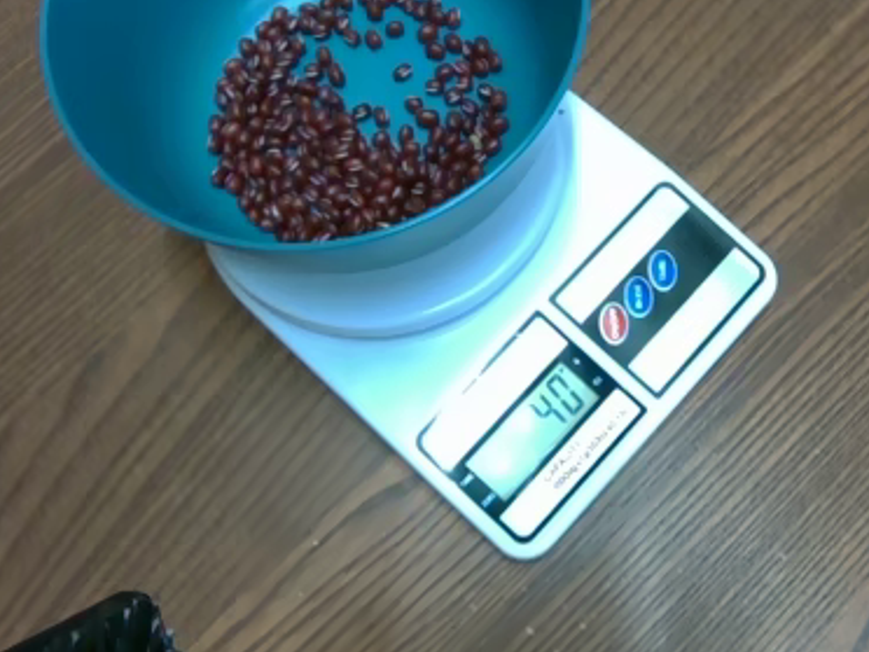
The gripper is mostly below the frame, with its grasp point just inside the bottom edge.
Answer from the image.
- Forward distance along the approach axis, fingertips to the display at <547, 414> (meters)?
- 0.173 m
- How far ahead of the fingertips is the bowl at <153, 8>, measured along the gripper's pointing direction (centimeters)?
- 22.3 cm
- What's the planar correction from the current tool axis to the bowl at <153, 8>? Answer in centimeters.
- Left: 13.6 cm / up: 7.0 cm
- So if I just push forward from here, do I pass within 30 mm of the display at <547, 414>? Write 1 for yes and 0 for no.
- 0
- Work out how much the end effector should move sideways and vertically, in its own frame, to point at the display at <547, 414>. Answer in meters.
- Right: 0.003 m / down: 0.066 m
